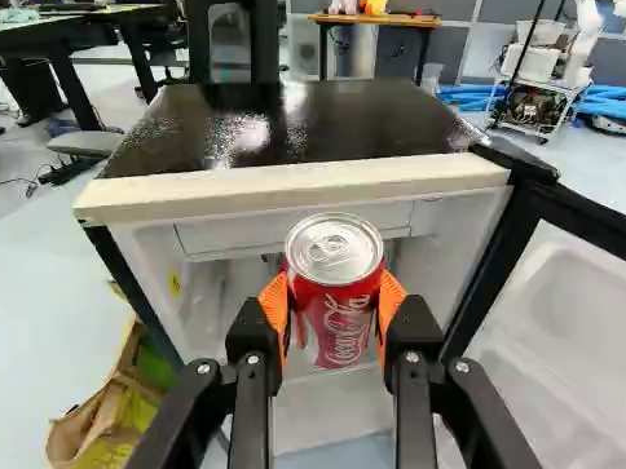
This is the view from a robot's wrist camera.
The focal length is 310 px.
Question: What distance is there between the creased yellow-and-brown bag near (x=105, y=428) and the boxy white fridge near (x=292, y=187)?
(A) 1.34 m
(B) 0.70 m
(C) 2.58 m
Answer: (B)

Question: For my depth test, please say which of the boxy white fridge near (x=292, y=187) and the creased yellow-and-brown bag near (x=105, y=428) is the farther object.
(A) the creased yellow-and-brown bag
(B) the boxy white fridge
Answer: (A)

Question: The spot at pixel (x=386, y=136) is how far from the camera?
(A) 0.19 m
(B) 0.40 m
Answer: (B)

Question: Does the camera see the spot at pixel (x=86, y=305) from a shorter distance than the wooden-topped table near (x=375, y=20)?
(A) No
(B) Yes
Answer: (B)

Question: Work out how far the spot at pixel (x=312, y=92) is from the camera's viewpoint.
(A) 1.82 m
(B) 0.30 m
(C) 0.55 m
(D) 1.00 m
Answer: (C)

